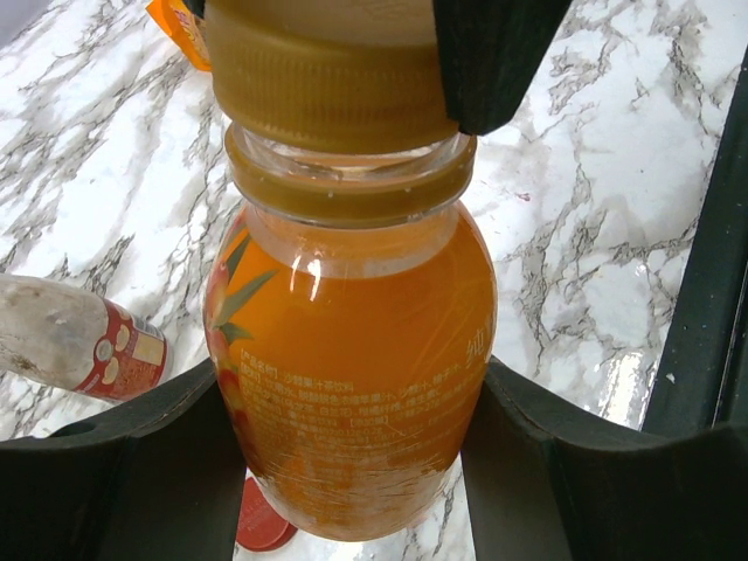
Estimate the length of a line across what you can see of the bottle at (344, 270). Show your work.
Actual size ≈ 5.3 cm
Endpoints: (212, 270), (492, 270)
Apparent size = 492 - 212 = 280 px
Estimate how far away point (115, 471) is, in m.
0.07
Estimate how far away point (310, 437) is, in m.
0.08
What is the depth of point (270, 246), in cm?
7.4
